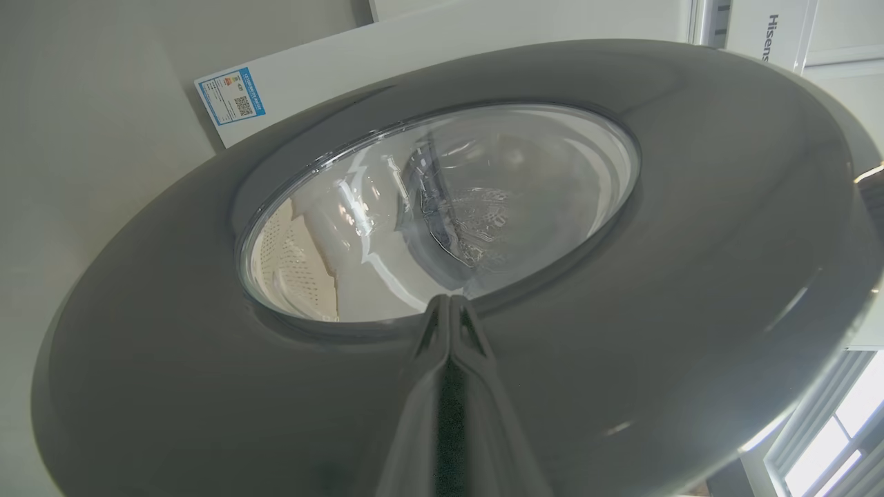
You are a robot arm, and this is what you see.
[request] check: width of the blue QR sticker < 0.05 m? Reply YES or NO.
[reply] NO.
